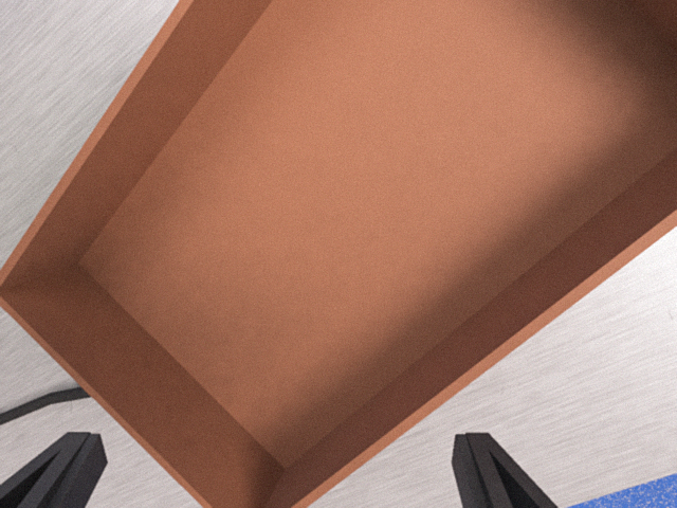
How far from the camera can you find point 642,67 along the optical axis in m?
0.163

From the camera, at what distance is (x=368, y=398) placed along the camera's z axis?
0.713 feet

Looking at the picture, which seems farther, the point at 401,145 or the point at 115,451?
the point at 115,451

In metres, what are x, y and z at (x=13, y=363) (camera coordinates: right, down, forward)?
(-0.173, 0.058, 0.267)

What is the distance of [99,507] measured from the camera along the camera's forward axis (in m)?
0.278

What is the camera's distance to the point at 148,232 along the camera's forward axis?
22.3 centimetres

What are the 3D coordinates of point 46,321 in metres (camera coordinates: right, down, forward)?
(-0.118, 0.027, 0.202)

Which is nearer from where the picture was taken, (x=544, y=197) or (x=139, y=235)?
(x=544, y=197)

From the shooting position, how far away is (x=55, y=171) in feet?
0.757

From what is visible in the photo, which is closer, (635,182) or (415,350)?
(635,182)

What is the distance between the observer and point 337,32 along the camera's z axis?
0.600ft

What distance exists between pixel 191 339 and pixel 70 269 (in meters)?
0.064

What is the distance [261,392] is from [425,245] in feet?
0.336

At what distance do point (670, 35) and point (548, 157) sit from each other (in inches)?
1.92

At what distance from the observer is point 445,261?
0.194 metres

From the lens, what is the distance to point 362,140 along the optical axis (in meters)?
0.191

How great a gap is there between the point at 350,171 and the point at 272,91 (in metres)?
0.043

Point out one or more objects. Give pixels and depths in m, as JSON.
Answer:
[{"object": "tray", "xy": [343, 220], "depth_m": 0.200}]
